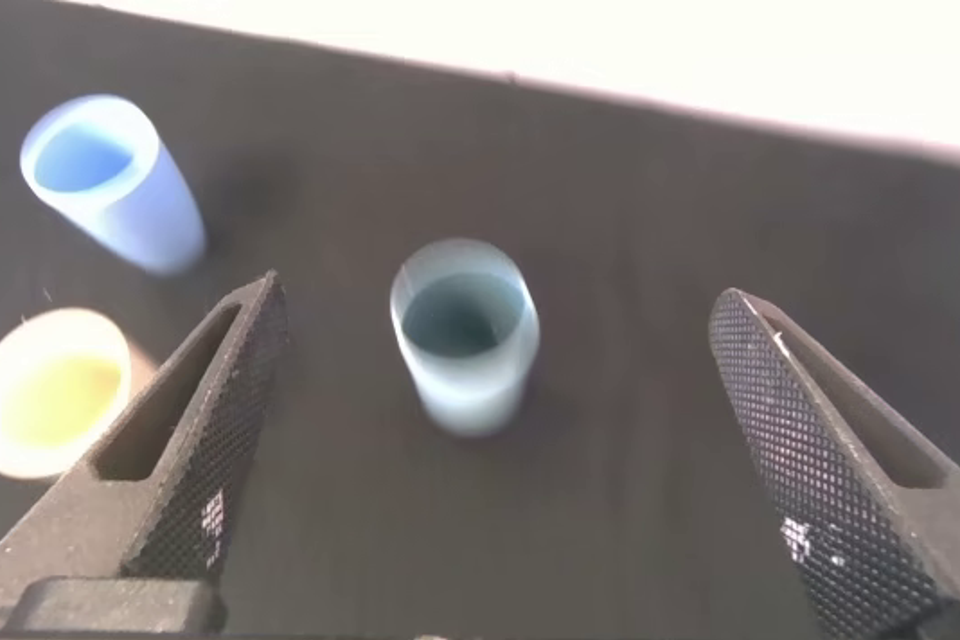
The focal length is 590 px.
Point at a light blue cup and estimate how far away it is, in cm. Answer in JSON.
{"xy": [85, 168], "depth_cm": 38.3}
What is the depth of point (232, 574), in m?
0.348
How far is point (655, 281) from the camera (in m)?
0.421
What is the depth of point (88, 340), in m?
0.321
